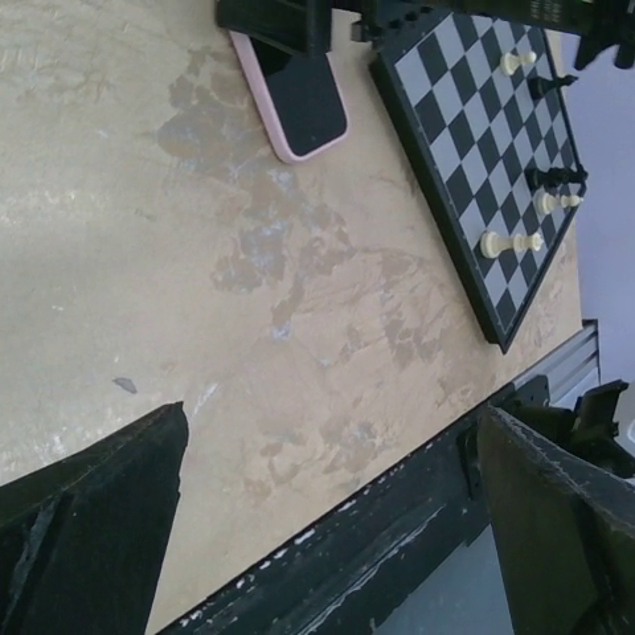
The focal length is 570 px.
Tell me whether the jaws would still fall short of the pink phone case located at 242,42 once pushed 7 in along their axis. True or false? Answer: true
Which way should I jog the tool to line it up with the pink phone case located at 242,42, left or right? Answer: Going by the photo, left.
